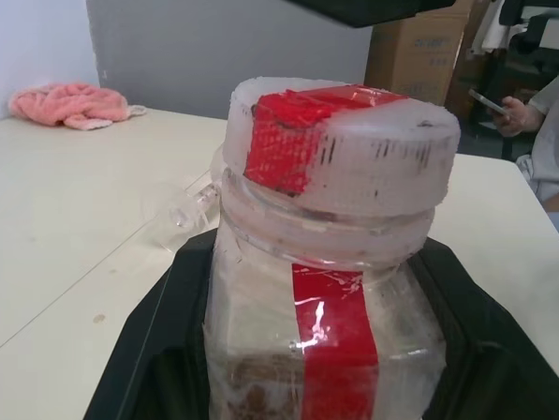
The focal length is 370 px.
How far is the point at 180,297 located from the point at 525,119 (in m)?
1.16

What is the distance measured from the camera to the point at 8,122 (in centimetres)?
60.7

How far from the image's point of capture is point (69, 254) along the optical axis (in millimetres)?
309

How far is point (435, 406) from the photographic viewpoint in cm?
6.5

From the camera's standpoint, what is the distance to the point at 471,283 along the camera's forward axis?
6.8cm

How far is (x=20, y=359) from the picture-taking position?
8.66 inches

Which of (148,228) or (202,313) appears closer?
(202,313)

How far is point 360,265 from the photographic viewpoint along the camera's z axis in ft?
0.21

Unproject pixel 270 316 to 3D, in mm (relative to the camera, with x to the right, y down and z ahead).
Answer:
(-2, 17, 60)

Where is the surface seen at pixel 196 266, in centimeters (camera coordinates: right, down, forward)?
(-1.6, 1.1, 7.0)

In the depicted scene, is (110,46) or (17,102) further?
(110,46)

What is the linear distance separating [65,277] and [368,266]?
0.29 metres

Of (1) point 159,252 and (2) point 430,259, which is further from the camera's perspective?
(1) point 159,252

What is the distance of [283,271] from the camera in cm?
6.4

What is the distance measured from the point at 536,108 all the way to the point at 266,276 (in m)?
1.17

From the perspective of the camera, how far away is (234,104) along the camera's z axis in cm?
6.5

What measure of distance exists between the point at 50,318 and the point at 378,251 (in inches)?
10.32
